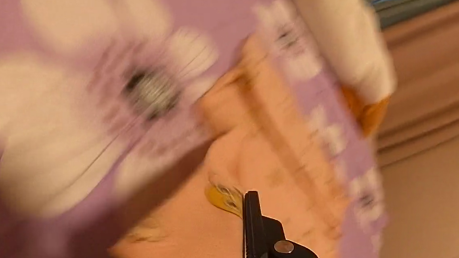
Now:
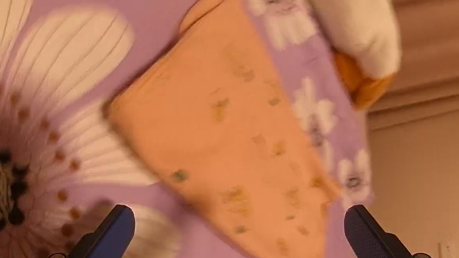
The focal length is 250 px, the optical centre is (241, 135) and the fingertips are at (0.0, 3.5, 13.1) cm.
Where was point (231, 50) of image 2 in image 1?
[259, 91]
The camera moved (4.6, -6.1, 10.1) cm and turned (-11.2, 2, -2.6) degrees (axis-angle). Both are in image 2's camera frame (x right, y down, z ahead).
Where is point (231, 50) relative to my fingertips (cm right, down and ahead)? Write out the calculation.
In image 1: (259, 91)
Lens distortion: too large to triangulate
Depth by eye ≈ 25.7 cm
Right of the camera ≈ -1.0 cm
Down from the camera ≈ -9.1 cm
From the fingertips = (right, down, depth) - fingertips = (-1.0, -9.1, 25.7) - (0.0, 3.5, 13.1) = (-1.0, -12.6, 12.6) cm
If I closed now, would that point be between the fingertips? no
